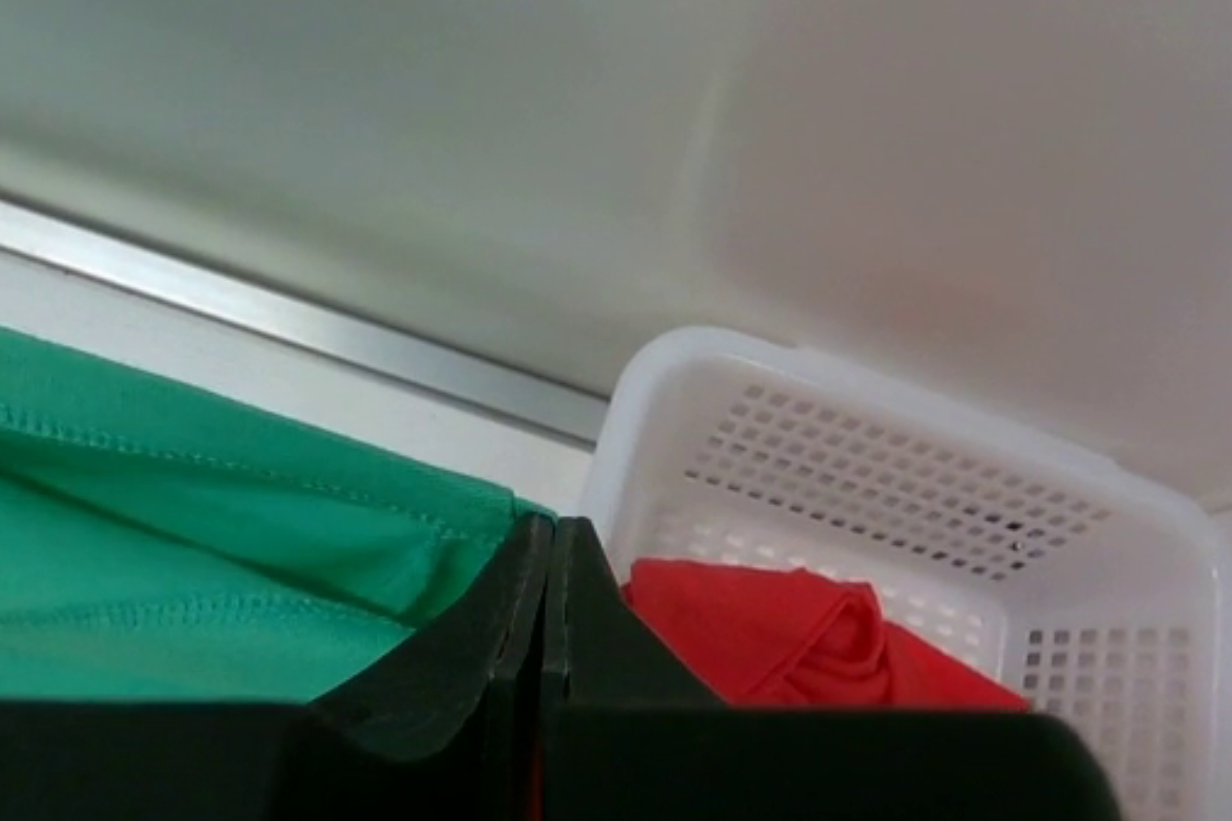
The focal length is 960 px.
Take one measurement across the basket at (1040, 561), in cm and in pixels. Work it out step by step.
True span ~ 26.5 cm
Edges: (648, 349), (1209, 761)
Span in the image = sqrt((1209 - 648)**2 + (761 - 349)**2) = 696 px
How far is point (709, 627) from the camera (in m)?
0.35
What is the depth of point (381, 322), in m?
0.46
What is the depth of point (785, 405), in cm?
38.2
